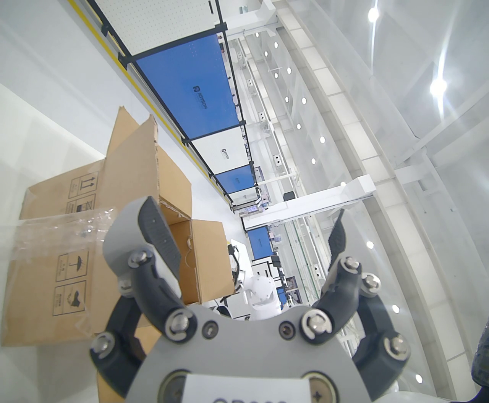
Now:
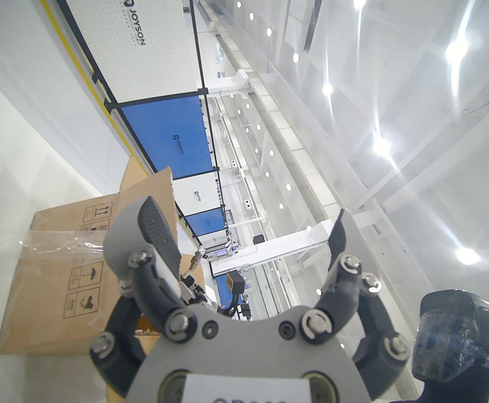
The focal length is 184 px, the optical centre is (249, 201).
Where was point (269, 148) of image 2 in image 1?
[301, 95]
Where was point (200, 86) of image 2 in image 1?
[217, 22]
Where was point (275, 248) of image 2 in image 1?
[306, 205]
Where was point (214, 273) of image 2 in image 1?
[246, 227]
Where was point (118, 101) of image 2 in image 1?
[132, 54]
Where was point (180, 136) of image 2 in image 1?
[201, 88]
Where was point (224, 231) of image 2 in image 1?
[253, 188]
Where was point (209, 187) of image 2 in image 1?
[237, 144]
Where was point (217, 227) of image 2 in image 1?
[247, 185]
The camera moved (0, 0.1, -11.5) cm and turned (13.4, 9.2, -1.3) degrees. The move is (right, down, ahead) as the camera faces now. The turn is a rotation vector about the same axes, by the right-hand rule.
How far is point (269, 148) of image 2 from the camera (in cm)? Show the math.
Same point in image 1: (301, 95)
Lens distortion: small
With the camera's turn undone = (301, 95) rotated by (-13.4, -9.2, 1.3) degrees = (268, 149)
Disparity in x = 268 - 269 = -1 px, too small to triangulate
Depth ≈ 907.1 cm
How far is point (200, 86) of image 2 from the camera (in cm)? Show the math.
Same point in image 1: (217, 22)
Lens distortion: too large to triangulate
Depth ≈ 220.7 cm
